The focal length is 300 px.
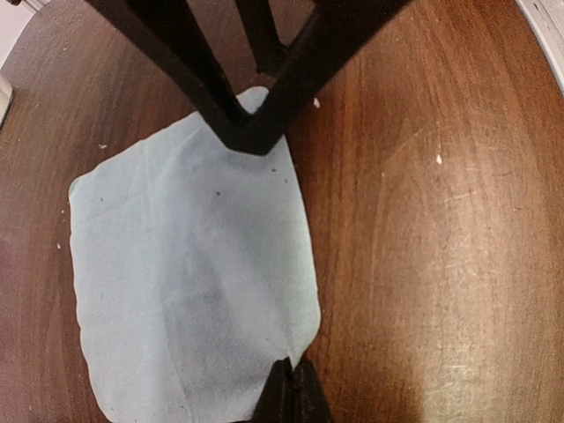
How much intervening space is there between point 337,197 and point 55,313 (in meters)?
0.17

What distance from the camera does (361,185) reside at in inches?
4.17

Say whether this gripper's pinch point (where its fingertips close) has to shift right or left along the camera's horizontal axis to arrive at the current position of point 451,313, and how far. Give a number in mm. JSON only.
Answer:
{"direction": "right", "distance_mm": 54}

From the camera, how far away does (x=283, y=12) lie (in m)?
0.14

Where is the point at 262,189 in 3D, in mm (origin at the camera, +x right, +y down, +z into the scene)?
(-11, -12, 114)

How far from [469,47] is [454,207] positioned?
0.273 feet

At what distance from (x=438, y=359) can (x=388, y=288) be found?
31mm

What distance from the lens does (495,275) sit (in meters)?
0.09

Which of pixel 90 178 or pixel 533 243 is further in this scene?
pixel 90 178

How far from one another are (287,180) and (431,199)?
0.05m

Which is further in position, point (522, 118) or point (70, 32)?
point (70, 32)

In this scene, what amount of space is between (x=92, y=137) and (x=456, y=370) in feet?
0.73

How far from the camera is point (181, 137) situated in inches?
5.22

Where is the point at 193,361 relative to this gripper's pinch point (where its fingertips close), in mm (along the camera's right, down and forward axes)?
(-40, 4, 13)

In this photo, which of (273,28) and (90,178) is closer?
(273,28)

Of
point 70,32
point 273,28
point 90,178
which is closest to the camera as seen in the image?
point 273,28

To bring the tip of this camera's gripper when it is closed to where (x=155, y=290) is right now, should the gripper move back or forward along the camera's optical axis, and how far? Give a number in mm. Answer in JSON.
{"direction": "forward", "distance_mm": 25}

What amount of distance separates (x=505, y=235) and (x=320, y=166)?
7.5 centimetres

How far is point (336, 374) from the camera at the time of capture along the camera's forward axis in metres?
0.09

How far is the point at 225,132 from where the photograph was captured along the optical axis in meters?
0.09

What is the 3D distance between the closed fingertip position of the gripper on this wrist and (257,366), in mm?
14

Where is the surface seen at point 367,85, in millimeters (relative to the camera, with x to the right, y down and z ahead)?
(33, -58, 115)

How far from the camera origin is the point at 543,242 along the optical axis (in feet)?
0.27

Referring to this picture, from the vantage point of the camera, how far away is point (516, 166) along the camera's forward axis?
91mm

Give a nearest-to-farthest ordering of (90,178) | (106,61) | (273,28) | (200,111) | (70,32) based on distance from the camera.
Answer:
1. (200,111)
2. (273,28)
3. (90,178)
4. (106,61)
5. (70,32)

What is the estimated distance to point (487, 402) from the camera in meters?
0.08

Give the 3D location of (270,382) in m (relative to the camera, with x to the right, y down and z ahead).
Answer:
(-0.005, 0.046, 0.076)
